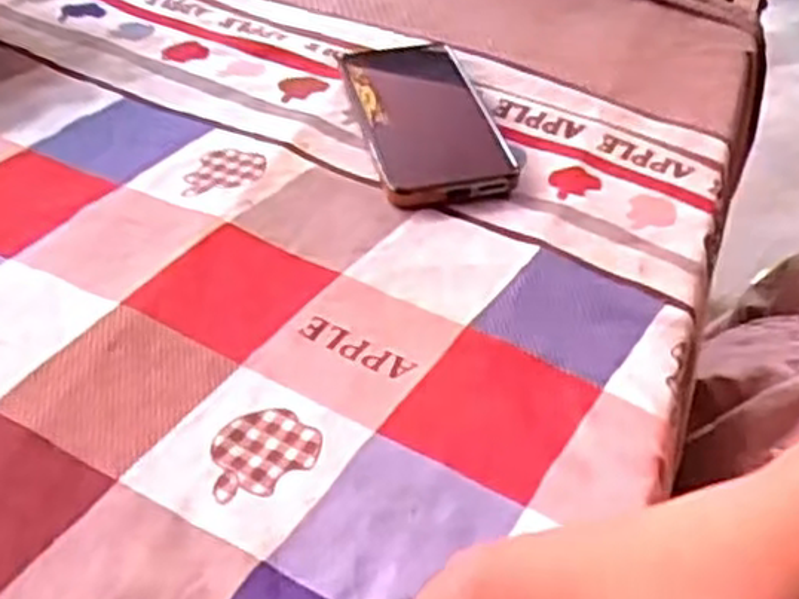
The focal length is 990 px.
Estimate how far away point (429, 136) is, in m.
0.62
